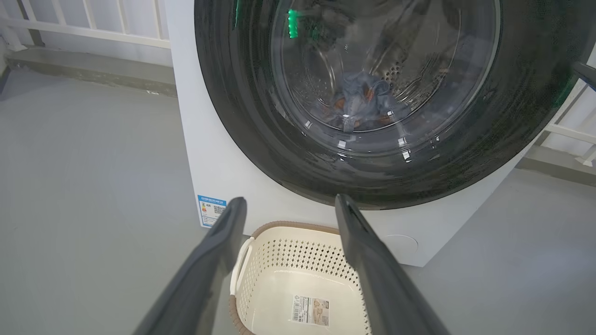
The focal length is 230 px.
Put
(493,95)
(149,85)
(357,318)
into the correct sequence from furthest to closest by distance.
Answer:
1. (149,85)
2. (357,318)
3. (493,95)

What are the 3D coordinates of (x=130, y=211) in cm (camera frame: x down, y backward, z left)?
(12.8, -58.2, 43.5)

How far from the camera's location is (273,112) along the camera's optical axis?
0.352m

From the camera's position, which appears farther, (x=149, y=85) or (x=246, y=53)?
(x=149, y=85)

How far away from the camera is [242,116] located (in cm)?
33.8

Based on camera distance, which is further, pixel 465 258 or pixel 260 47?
pixel 465 258

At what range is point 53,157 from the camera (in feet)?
2.235

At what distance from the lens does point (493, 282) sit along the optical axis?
0.571 meters

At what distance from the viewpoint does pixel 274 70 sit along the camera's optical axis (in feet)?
1.098

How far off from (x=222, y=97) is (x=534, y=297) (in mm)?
878

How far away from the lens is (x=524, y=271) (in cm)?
61.1

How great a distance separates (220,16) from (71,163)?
746 mm

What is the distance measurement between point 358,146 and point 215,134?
249 millimetres

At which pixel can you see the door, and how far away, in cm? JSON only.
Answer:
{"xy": [232, 93], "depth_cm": 32.3}

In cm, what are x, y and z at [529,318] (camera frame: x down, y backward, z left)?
(37.2, -50.1, -55.8)

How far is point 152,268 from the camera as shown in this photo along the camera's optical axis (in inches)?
18.81

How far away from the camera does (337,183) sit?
15.39 inches

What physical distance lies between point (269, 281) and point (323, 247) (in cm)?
14.3
